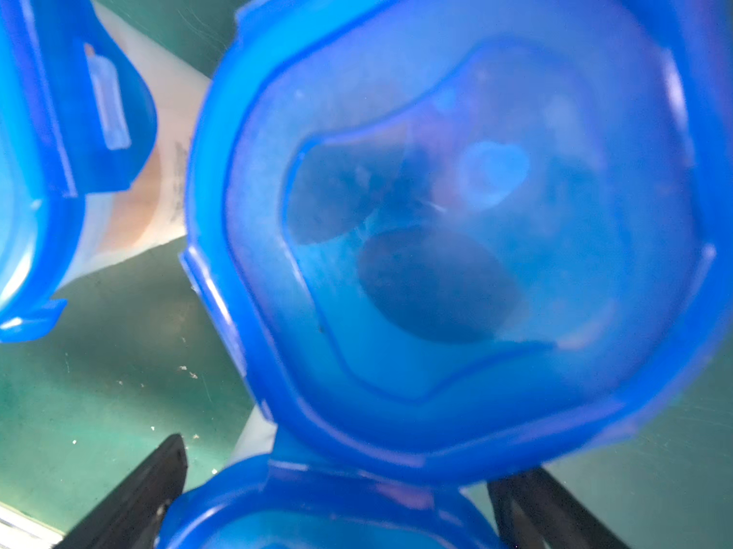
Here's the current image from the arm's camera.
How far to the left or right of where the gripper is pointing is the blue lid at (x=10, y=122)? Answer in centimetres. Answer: 5.6 centimetres left
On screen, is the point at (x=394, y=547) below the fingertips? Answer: yes
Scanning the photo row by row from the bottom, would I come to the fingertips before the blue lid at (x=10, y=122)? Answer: yes
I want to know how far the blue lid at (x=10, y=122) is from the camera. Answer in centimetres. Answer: 5.7 centimetres
